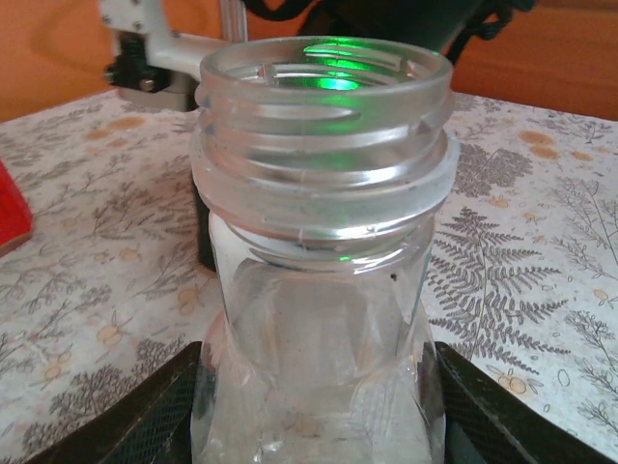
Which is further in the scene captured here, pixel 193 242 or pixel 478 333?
pixel 193 242

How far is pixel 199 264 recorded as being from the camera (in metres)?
0.255

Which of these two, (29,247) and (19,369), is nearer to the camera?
(19,369)

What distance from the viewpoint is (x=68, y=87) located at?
0.538 metres

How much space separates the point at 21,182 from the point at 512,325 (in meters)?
0.407

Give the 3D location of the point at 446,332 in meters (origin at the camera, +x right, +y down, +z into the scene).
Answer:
(0.079, 0.058, 0.216)

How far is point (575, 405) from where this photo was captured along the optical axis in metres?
0.182

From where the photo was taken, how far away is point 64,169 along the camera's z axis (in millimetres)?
353

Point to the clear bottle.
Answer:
[323, 329]

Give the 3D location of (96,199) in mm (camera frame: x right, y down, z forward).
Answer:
(-179, -26, 315)

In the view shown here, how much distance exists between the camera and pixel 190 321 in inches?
8.55

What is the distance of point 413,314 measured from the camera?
22.2cm

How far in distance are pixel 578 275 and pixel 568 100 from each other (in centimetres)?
41.8

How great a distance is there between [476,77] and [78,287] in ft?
1.989

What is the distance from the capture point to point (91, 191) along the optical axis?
324 millimetres

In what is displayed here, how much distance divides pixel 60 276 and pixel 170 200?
0.338ft

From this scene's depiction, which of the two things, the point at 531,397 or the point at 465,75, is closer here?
the point at 531,397

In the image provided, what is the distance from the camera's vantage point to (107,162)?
0.366 m
